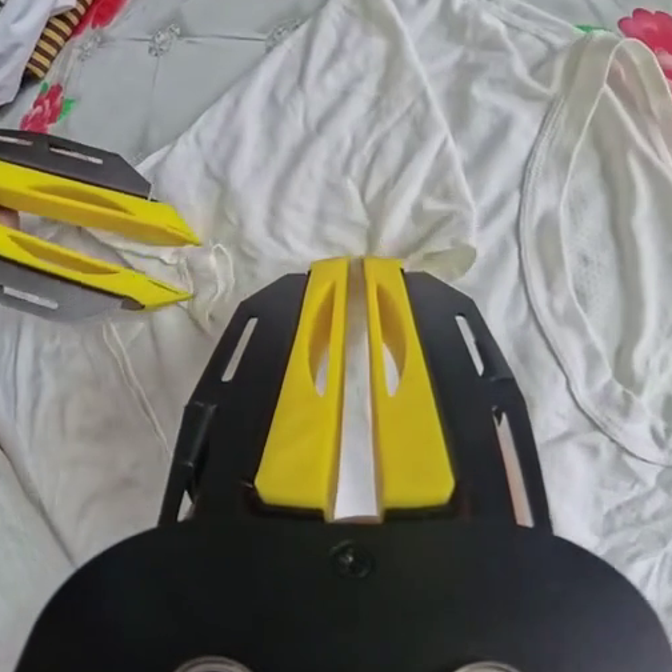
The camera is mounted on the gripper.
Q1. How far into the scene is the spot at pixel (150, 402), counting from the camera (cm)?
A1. 22.6 centimetres.

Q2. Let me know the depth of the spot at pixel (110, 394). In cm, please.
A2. 23.6 centimetres.

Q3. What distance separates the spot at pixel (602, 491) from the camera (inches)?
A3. 6.1 inches.

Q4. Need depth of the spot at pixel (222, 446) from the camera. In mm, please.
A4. 71 millimetres.

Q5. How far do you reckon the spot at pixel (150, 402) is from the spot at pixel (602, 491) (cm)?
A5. 26.3 centimetres.

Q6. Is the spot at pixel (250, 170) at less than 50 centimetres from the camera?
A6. Yes.

